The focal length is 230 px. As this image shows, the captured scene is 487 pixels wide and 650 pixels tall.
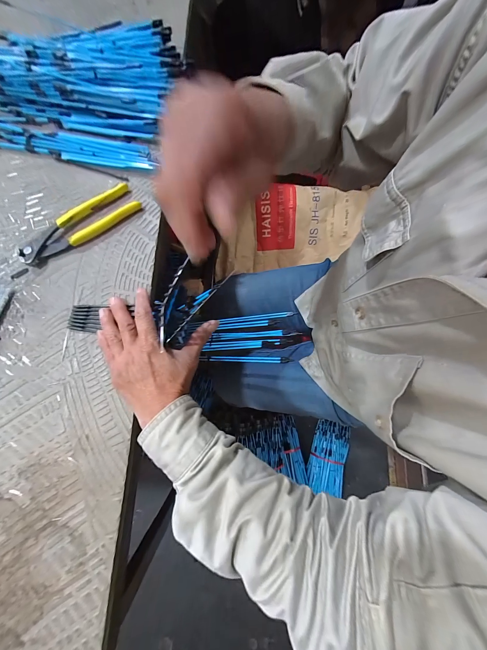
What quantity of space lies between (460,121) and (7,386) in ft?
1.58

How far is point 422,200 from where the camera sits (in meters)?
0.17

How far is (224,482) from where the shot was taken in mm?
200

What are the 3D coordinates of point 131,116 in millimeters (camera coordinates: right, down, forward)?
(-163, -304, 337)

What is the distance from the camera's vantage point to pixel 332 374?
40.8cm

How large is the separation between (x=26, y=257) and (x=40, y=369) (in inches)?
5.72

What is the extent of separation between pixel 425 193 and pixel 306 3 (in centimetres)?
92.1

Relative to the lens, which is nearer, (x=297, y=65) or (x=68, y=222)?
(x=297, y=65)

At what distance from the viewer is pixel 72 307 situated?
11.70 inches

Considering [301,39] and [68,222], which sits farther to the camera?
[301,39]

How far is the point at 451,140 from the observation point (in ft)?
0.49

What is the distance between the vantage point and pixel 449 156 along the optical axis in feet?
0.49

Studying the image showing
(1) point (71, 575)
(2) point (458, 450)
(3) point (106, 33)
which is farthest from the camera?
(3) point (106, 33)

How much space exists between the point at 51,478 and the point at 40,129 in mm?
482

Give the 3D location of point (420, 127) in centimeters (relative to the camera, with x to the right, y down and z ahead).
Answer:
(14.3, -16.0, 18.7)

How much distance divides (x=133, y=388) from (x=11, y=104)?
473mm

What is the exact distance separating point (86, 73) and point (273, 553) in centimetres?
60.4

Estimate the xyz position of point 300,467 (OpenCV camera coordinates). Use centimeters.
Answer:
(21.5, 53.4, 86.9)

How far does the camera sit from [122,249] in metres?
0.32

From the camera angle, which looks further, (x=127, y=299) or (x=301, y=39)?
(x=301, y=39)

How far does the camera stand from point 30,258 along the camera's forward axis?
0.977 ft

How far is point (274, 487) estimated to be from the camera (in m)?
0.21

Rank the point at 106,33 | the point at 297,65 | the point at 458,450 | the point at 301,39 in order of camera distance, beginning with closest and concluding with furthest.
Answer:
the point at 458,450, the point at 297,65, the point at 106,33, the point at 301,39
